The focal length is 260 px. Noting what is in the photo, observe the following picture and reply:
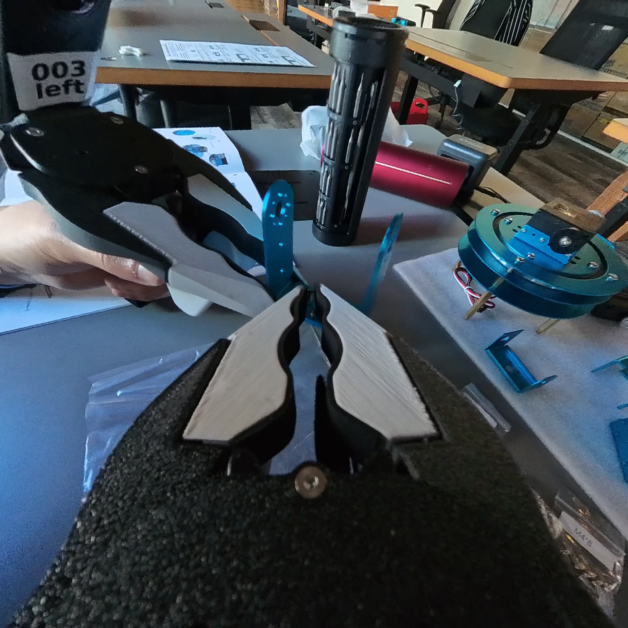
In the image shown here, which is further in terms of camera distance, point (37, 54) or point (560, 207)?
point (560, 207)

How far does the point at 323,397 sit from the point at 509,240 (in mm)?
202

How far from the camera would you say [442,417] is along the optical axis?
6.8 cm

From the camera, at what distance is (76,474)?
6.41 inches

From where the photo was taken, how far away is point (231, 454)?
0.198 ft

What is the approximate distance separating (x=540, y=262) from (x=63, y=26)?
0.309 m

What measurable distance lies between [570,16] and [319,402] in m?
2.710

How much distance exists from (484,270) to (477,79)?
143.9 centimetres

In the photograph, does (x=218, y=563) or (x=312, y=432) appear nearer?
(x=218, y=563)

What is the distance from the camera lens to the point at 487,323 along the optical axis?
261mm

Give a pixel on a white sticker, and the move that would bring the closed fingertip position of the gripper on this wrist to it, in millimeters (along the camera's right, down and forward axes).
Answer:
(584,540), offset (169, 156, 12)

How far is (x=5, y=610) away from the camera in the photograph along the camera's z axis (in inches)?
5.05

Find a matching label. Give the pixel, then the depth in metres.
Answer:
(51, 79), 0.125 metres

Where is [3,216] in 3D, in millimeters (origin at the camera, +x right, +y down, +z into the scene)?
(-195, -62, 166)

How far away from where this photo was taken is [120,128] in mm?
153

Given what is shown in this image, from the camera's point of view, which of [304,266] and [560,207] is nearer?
[560,207]

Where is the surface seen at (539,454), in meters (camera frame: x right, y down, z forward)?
(0.166, 0.103, 0.193)

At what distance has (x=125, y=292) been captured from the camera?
0.198m

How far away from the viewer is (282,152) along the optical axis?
17.81 inches
